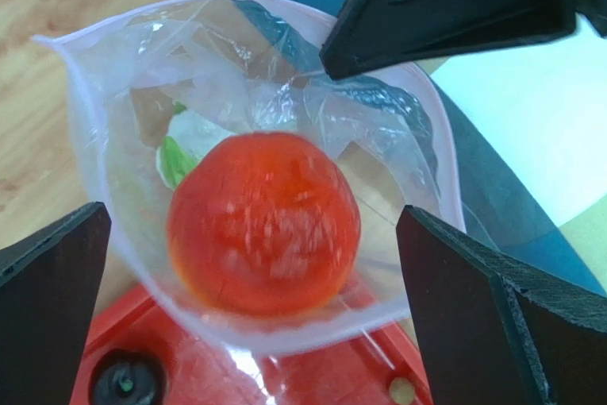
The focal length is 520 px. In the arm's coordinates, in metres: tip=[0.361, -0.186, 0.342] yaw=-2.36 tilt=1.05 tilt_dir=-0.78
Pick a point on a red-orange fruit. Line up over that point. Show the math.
Red-orange fruit: at (266, 221)
Going straight down, the gripper lands at: (254, 222)
Gap right in the picture ~ 0.004 m
Gap up in the picture ~ 0.001 m
Picture right, in the arm's axes = (cos(yaw), sin(yaw)) = (cos(-2.36), sin(-2.36)) = (-0.710, -0.704)
Picture up, in the arm's axes = (-sin(yaw), cos(yaw)) = (0.704, -0.710)
Move = gap right * picture right + gap up * picture up = 0.004 * (-0.710, -0.704) + 0.001 * (0.704, -0.710) = (-0.002, -0.004) m
New position = tip + move = (0.361, -0.186) + (-0.002, -0.004) = (0.359, -0.190) m
Length of the move = sqrt((-0.002)**2 + (-0.004)**2) = 0.004 m
Lined up before the move (within 0.02 m)? 0.004 < 0.02, so yes
